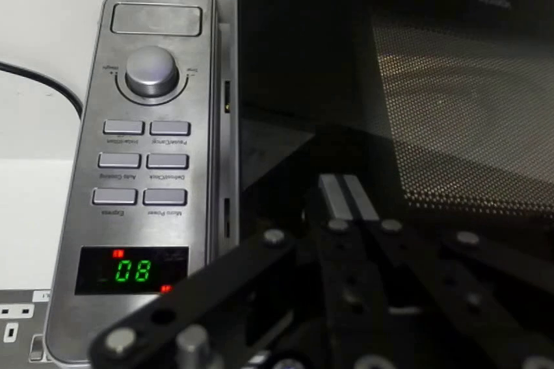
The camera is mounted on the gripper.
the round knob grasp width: 3 cm.
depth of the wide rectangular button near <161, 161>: 25 cm.
